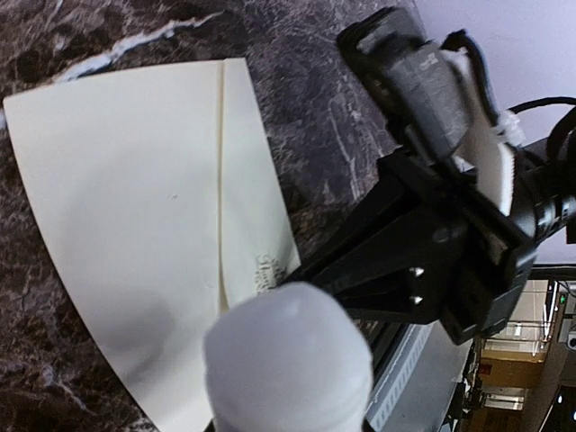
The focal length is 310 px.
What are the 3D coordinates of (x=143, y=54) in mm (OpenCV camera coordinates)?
(-55, -65, 104)

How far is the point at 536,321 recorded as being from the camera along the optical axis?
3.66 metres

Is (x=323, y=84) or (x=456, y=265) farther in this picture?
(x=323, y=84)

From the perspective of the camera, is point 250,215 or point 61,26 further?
point 250,215

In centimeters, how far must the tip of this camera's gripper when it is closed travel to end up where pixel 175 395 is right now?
5.1

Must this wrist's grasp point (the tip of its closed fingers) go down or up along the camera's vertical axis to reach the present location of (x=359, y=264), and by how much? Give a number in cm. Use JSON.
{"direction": "up", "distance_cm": 3.4}

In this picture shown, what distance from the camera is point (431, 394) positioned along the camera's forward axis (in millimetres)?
73

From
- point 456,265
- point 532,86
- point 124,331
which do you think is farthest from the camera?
point 532,86

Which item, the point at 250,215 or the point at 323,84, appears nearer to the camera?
the point at 250,215

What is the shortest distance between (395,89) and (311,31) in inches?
5.57

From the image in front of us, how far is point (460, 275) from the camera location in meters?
0.12

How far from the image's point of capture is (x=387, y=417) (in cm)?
26.0

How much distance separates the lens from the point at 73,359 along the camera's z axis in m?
0.08

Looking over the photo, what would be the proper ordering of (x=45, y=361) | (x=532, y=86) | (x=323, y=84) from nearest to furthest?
(x=45, y=361) < (x=323, y=84) < (x=532, y=86)

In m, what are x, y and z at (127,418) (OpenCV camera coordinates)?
(-0.041, 0.054, 0.064)

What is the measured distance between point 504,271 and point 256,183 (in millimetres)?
116

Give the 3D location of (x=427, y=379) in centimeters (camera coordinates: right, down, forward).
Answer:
(4.5, 4.9, 7.8)

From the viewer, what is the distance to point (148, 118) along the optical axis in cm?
10.5

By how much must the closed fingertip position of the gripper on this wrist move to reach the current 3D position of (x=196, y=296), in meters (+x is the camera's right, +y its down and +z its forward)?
(-0.036, -0.022, 0.025)

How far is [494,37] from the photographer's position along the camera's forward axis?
1.543 feet

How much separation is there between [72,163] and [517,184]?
193mm

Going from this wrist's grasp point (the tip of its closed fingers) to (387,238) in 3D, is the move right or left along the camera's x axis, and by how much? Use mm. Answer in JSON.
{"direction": "right", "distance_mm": 42}

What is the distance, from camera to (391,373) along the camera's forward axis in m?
0.26

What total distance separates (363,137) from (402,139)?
5.02 inches

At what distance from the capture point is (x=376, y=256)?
0.402 feet

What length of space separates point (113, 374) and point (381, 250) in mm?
115

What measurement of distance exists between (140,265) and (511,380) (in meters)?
6.20
